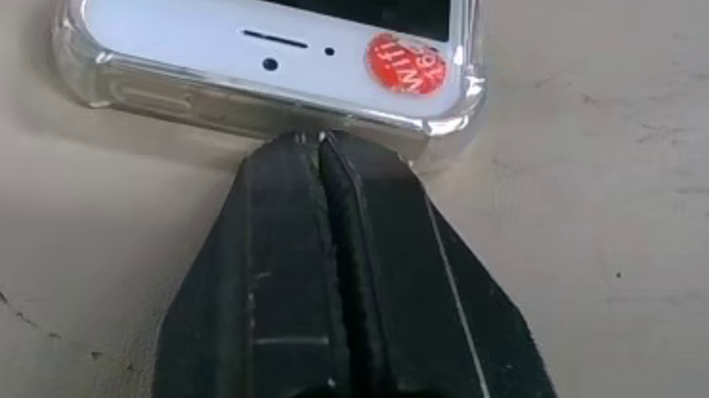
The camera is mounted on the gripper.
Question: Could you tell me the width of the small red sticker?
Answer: 1.1 cm

